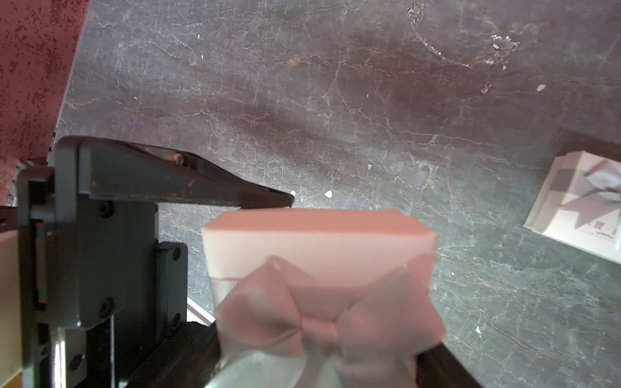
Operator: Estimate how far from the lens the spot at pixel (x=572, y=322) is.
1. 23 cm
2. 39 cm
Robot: 1
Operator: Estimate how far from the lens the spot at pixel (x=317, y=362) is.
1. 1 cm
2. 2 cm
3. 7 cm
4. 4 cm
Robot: 3
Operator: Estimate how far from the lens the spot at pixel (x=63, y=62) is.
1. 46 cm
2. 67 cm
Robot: 1
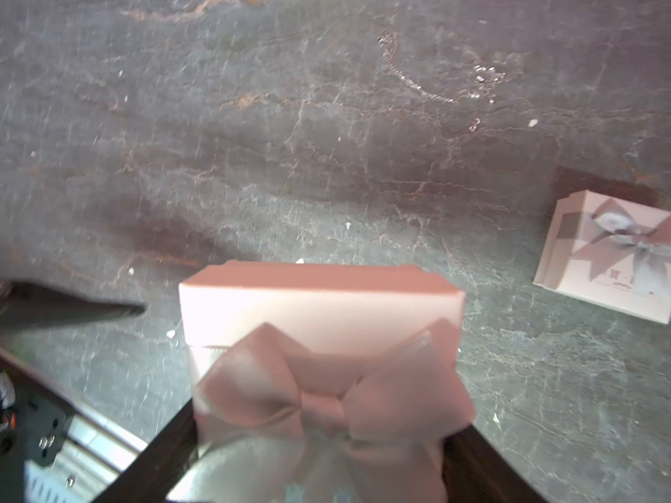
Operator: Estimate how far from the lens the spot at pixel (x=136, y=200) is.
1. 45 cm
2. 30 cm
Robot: 2
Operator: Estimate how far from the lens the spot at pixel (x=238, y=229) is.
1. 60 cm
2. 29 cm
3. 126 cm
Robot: 2
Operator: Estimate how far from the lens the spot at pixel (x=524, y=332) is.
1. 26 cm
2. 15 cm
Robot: 1
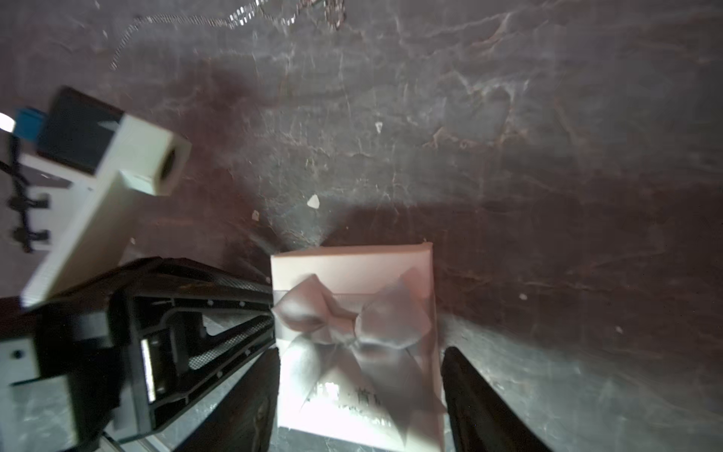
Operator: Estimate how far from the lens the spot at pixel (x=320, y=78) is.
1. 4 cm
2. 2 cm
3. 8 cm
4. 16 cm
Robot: 4
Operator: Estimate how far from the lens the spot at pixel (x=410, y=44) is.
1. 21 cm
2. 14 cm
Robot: 2
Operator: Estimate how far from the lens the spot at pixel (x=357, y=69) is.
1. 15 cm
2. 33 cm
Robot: 1
